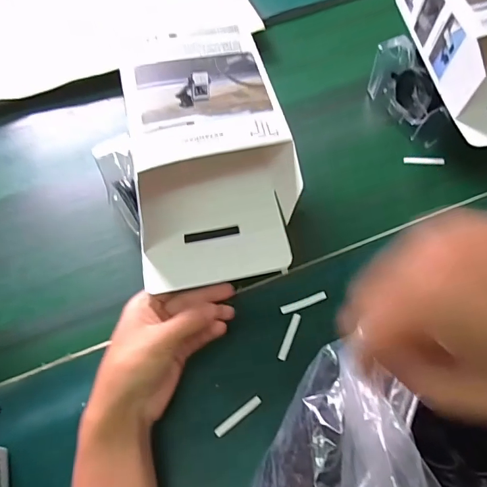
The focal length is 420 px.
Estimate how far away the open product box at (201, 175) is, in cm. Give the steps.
Edge pixels: (201, 31), (228, 282)
True span: about 23.6 cm
Span in pixels = sqrt((228 - 201)^2 + (282 - 31)^2) = 252 px
Depth = focal length * true span / span in pixels = 420 * 23.6 / 252 = 39.3 cm
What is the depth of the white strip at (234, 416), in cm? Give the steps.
Edge pixels: (215, 435), (260, 398)
True span: about 5.0 cm
Span in pixels = sqrt((260 - 215)^2 + (435 - 398)^2) = 58 px
Depth = focal length * true span / span in pixels = 420 * 5.0 / 58 = 36.2 cm
